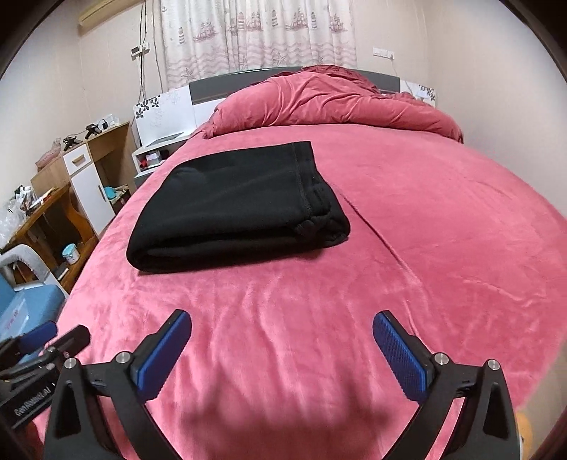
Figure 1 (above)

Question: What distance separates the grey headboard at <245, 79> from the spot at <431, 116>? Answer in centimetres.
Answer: 139.3 centimeters

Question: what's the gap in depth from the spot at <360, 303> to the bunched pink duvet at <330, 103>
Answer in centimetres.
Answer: 72.2 centimeters

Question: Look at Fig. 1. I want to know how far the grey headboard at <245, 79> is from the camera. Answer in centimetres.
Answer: 134.8 centimeters

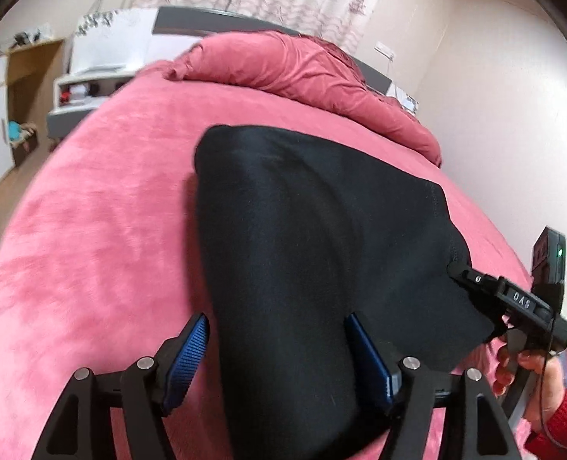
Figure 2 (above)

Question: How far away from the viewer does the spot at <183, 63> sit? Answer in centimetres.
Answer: 65.0 centimeters

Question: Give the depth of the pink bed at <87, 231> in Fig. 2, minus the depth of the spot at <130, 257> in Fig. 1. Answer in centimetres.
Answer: -8.5 centimeters

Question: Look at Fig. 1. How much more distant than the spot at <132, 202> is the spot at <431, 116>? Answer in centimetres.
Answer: 46.3 centimeters

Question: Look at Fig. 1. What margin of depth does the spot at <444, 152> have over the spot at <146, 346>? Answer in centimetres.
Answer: 58.2 centimeters

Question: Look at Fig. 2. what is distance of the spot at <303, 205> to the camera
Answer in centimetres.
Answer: 14.2 centimeters

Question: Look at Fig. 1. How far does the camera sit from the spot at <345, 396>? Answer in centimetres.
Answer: 15.2 centimeters

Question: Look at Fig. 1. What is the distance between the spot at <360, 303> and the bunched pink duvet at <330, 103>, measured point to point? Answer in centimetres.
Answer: 109.6 centimeters

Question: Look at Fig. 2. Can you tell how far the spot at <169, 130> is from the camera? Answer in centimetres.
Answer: 32.9 centimeters

